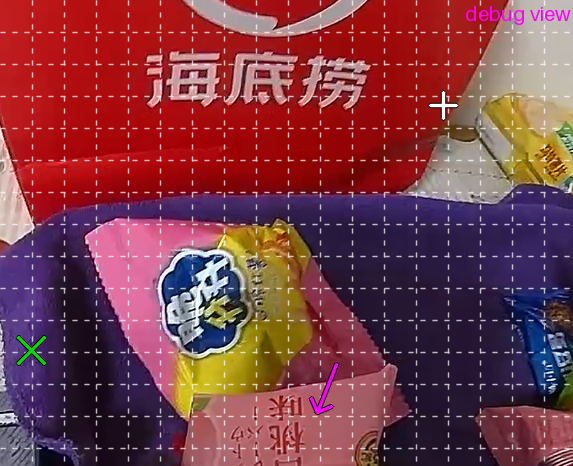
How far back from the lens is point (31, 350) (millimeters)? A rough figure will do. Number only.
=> 156
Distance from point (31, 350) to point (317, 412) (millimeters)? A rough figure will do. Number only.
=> 114
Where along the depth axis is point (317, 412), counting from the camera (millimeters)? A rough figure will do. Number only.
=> 106
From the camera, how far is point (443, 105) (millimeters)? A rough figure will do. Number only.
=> 239
